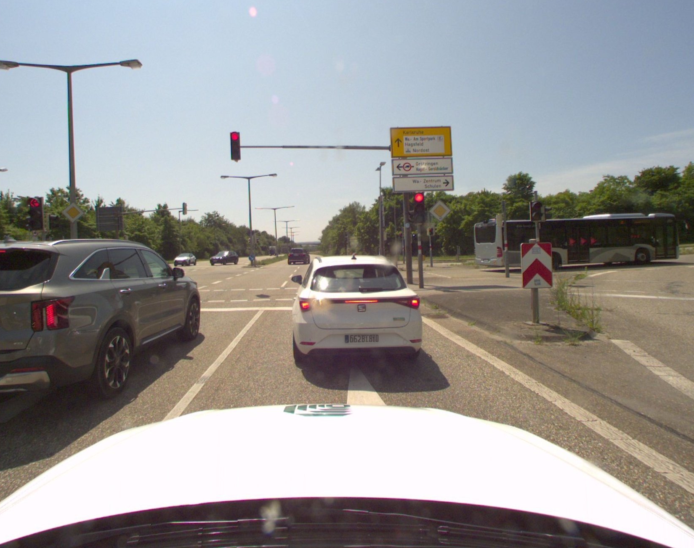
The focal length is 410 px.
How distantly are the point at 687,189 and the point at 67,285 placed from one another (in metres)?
77.9

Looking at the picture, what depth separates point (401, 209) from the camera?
62.7 meters

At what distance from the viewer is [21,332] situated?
331 centimetres

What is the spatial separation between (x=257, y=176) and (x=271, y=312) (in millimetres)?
32334

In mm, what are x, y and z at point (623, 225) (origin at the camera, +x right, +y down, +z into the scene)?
(15851, -2831, 25156)

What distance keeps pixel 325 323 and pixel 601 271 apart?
21.0 m

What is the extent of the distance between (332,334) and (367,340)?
0.43 meters

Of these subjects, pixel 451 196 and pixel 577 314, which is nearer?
pixel 577 314

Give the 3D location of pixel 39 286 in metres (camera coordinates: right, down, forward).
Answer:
(-2.78, 0.11, 3.45)

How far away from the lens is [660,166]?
66375mm

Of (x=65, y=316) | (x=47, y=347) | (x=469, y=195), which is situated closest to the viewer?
(x=47, y=347)

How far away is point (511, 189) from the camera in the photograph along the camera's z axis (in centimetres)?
5827

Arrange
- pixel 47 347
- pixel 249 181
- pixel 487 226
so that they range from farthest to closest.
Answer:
pixel 249 181
pixel 487 226
pixel 47 347

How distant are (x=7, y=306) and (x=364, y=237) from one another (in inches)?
2398

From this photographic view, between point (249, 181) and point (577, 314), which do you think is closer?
point (577, 314)

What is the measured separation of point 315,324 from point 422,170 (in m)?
13.6

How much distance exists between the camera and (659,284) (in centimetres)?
1525

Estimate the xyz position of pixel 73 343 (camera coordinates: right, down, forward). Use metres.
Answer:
(-2.49, 0.62, 3.51)

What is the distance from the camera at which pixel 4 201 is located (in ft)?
166

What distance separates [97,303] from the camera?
402cm

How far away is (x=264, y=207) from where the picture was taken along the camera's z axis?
68601 mm

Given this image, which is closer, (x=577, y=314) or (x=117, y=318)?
(x=117, y=318)

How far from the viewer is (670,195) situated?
60481mm
